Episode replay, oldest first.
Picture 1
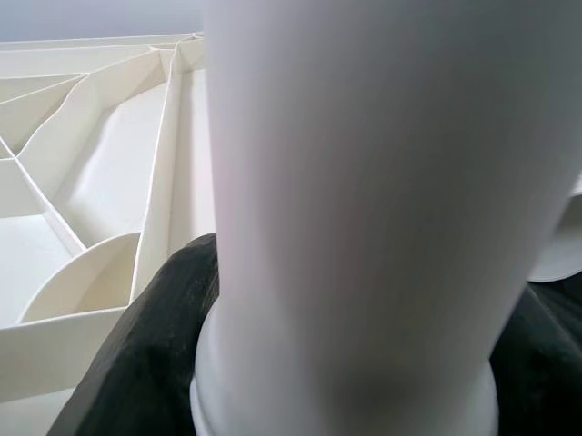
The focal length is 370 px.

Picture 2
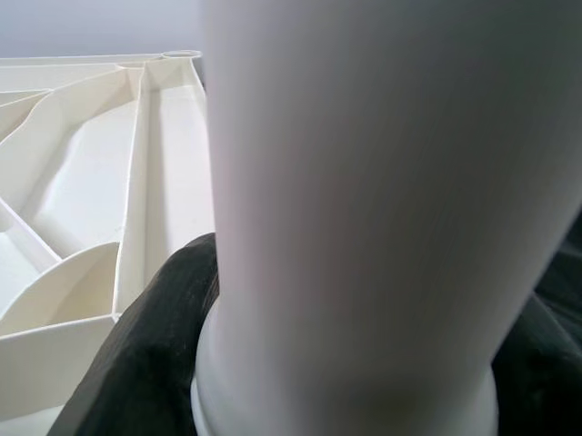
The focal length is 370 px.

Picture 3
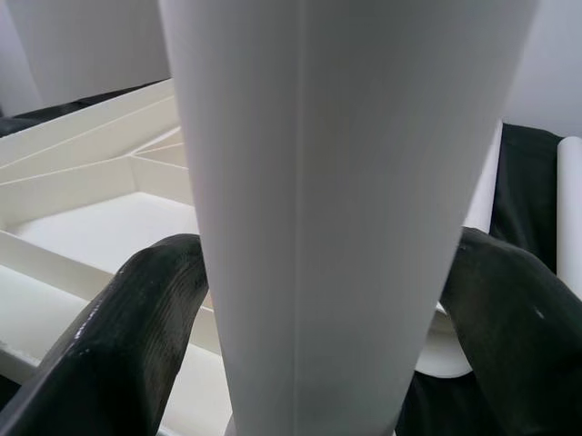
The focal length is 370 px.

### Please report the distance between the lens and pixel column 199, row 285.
7.6 centimeters.

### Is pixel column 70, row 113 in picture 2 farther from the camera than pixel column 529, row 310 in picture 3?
Yep.

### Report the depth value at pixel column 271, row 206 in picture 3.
5.2 centimeters.

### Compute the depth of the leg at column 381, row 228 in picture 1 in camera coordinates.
5.2 centimeters.

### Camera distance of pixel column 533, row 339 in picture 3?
6.1 centimeters.

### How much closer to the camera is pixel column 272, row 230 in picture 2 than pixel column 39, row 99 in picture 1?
24.1 centimeters.

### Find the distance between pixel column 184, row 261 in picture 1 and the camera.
6.9 centimeters.

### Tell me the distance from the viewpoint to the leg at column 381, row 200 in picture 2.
5.1 centimeters.

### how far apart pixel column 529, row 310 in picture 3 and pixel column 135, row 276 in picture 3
6.9 centimeters.

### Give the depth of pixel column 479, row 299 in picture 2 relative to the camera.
5.9 centimeters.

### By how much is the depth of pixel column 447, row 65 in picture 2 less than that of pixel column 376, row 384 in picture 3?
2.4 centimeters.

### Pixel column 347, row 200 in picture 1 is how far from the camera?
5.1 centimeters.

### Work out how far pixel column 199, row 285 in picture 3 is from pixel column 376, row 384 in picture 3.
3.9 centimeters.

